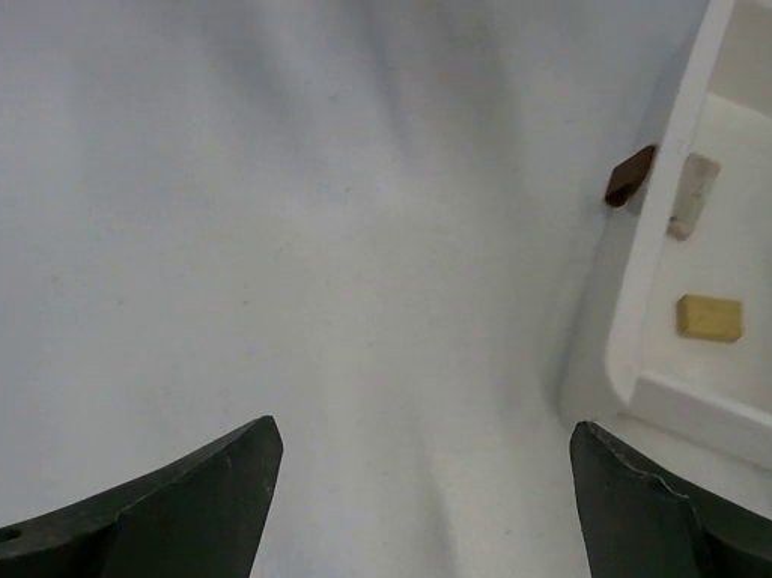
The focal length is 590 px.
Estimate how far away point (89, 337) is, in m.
0.309
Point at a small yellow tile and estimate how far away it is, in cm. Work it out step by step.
Position in the image: (705, 316)
Edge pixels: (677, 314), (742, 322)
Size in the image = sqrt((742 - 677)**2 + (322 - 314)**2) = 65 px
Physical size ~ 3.6 cm
Distance = focal length * physical size / size in the image = 590 * 3.6 / 65 = 32.7 cm
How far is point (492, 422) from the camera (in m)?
0.318
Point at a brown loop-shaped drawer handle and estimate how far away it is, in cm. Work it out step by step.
Position in the image: (626, 179)
Edge pixels: (608, 202), (654, 144)
Size in the image = sqrt((654 - 608)**2 + (202 - 144)**2) = 74 px
Physical size ~ 3.8 cm
Distance = focal length * physical size / size in the image = 590 * 3.8 / 74 = 30.3 cm
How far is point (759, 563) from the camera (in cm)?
6.4
